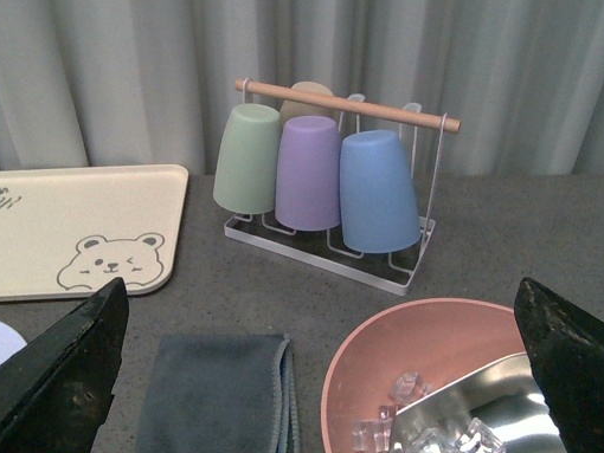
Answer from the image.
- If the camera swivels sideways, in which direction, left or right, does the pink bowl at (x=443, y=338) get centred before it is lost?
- Right
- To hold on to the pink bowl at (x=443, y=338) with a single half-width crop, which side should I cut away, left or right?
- Left
